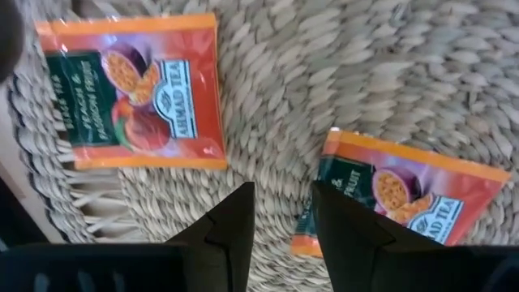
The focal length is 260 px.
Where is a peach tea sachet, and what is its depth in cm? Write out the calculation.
Position in the image: (431, 190)
Edge pixels: (319, 166), (483, 209)
Size in pixels = sqrt((483 - 319)**2 + (209 - 166)**2) = 170 px
Real size ~ 7.8 cm
Depth = focal length * real size / size in pixels = 260 * 7.8 / 170 = 11.9 cm
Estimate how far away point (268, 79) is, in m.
0.109
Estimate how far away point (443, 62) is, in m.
0.098
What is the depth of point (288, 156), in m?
0.122
